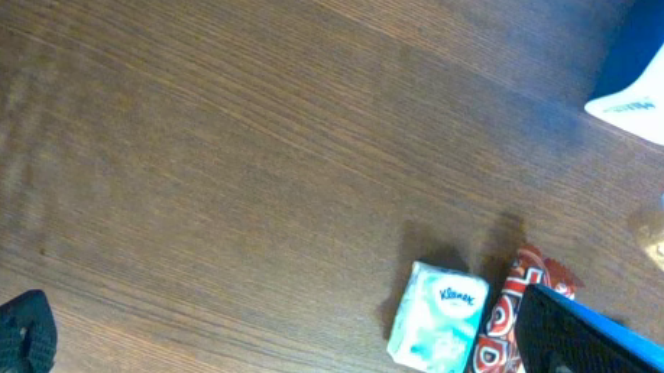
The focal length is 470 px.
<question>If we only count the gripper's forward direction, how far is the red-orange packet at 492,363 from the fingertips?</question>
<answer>Around 16.3 cm</answer>
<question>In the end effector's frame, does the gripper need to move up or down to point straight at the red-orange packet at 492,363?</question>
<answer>Down</answer>
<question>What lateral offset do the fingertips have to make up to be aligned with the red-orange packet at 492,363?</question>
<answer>Right by 14.7 cm</answer>
